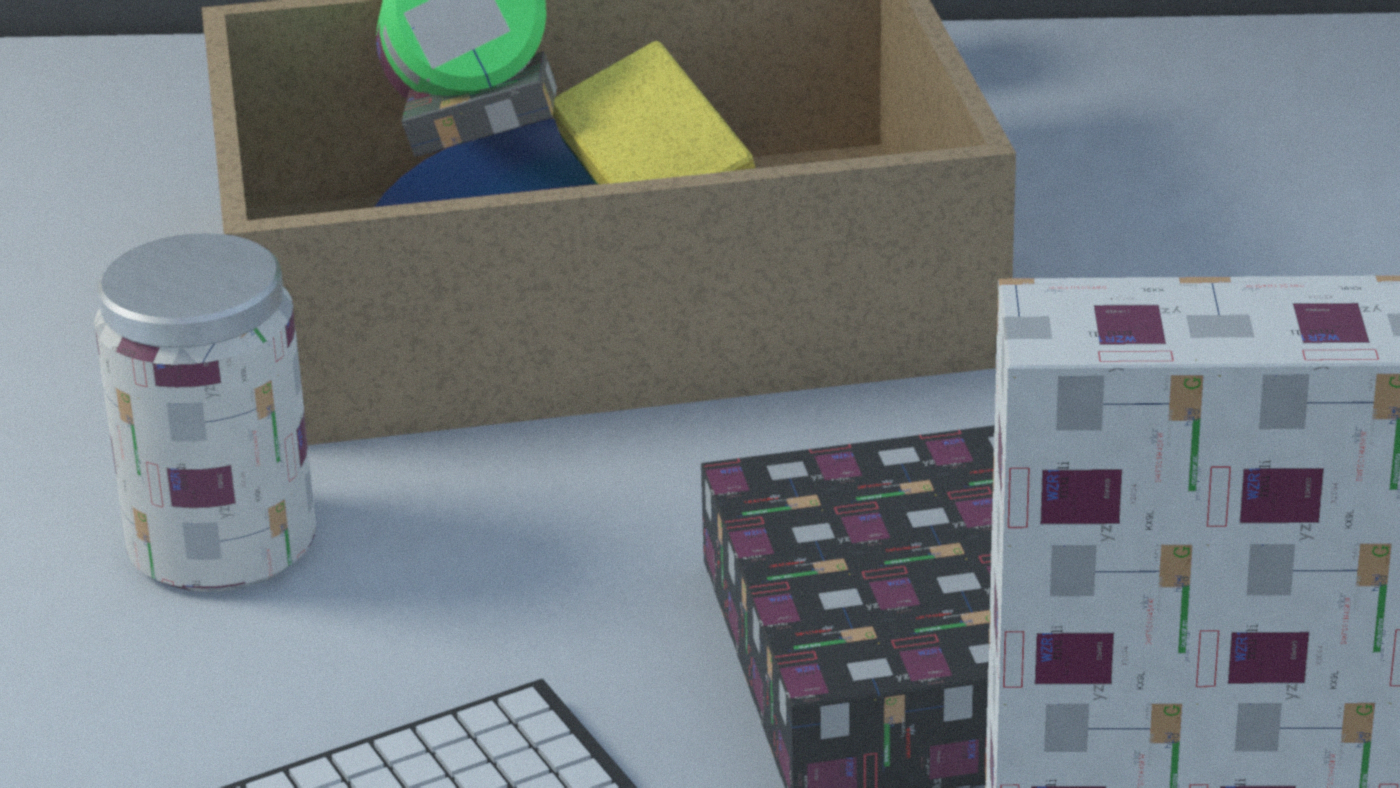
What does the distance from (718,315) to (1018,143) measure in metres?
0.32

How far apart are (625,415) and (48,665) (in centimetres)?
31.9

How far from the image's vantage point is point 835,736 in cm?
129.6

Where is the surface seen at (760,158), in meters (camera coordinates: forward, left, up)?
(1.807, -0.034, 0.132)

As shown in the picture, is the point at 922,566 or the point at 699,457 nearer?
the point at 922,566

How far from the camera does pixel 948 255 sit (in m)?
1.57

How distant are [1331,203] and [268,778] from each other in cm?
72.7

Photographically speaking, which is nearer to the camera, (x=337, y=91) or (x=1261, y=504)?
(x=1261, y=504)

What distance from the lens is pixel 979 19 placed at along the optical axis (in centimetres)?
197.2

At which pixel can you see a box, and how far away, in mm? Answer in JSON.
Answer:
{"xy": [480, 110], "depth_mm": 1623}

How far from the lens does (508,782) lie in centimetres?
131.2

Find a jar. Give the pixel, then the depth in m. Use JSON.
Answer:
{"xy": [205, 411], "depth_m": 1.404}

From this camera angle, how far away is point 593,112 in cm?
163.8

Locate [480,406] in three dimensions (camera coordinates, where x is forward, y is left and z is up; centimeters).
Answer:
(157.0, 10.7, -0.6)

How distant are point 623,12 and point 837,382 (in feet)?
0.90

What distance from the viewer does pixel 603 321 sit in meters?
1.56

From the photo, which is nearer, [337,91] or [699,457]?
[699,457]

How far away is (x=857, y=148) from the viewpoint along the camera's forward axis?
1.81m

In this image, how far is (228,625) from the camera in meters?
1.44
